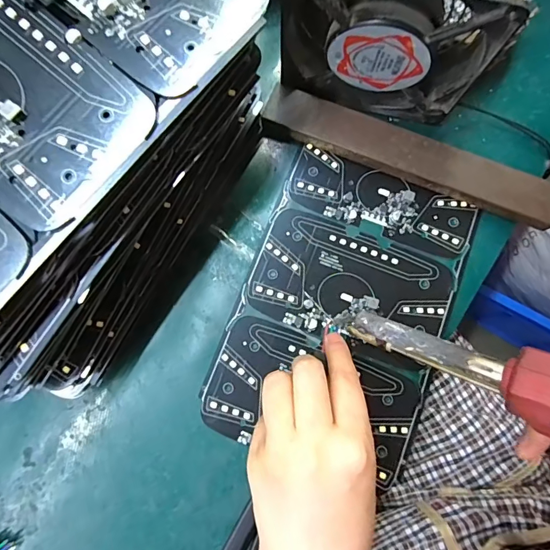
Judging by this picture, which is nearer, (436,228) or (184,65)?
(184,65)

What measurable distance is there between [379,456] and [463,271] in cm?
13.3

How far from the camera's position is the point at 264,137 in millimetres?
303

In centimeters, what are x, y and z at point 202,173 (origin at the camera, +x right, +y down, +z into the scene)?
(-4.6, -6.5, 26.4)

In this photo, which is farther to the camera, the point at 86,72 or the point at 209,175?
the point at 209,175

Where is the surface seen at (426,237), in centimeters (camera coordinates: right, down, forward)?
(10.5, -2.6, 29.1)

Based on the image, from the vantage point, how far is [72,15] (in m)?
0.181

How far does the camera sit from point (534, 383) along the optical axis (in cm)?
19.4

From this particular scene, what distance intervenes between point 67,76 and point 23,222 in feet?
0.220

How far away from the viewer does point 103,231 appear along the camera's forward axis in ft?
0.662

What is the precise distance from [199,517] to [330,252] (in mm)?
186

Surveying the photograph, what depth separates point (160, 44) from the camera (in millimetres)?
184

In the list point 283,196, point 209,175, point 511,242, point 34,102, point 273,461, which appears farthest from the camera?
point 511,242

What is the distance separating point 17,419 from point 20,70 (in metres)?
0.213

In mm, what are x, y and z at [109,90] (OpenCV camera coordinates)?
(-74, -82, 181)

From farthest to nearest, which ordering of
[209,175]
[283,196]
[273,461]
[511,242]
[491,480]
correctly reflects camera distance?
[511,242], [491,480], [283,196], [209,175], [273,461]

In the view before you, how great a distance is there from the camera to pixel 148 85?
18.3 cm

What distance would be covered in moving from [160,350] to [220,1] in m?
0.207

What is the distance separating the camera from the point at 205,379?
0.280 meters

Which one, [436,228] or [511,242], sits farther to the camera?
[511,242]

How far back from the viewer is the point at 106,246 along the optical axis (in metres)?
0.208

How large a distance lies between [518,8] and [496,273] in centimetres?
74.4

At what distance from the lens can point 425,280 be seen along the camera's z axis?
0.287 m
